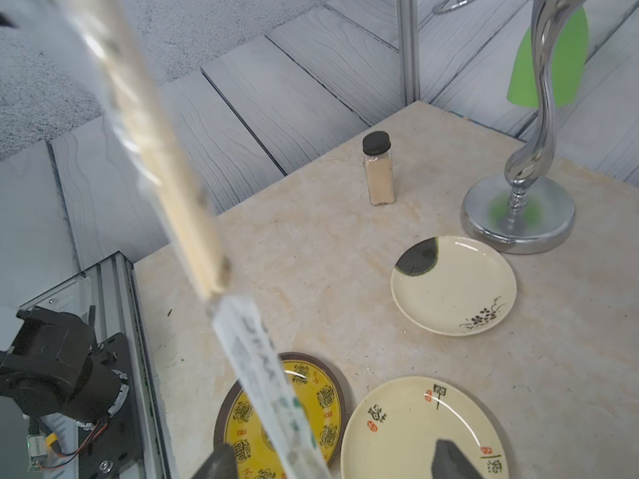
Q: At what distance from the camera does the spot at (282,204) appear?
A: The spot at (282,204) has a depth from the camera of 24.6 inches.
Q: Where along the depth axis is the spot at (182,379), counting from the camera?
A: Judging by eye, the spot at (182,379) is 16.9 inches from the camera.
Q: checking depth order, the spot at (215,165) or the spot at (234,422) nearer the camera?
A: The nearer to the camera, of the spot at (215,165) and the spot at (234,422), is the spot at (234,422).
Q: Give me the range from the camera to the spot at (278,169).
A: The spot at (278,169) appears at a camera distance of 28.7 inches.
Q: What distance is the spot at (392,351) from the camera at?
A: The z-distance from the camera to the spot at (392,351) is 15.0 inches.
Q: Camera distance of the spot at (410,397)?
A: Seen from the camera, the spot at (410,397) lies at a depth of 13.1 inches.
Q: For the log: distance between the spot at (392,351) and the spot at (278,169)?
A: The 3D distance between the spot at (392,351) and the spot at (278,169) comes to 18.5 inches.
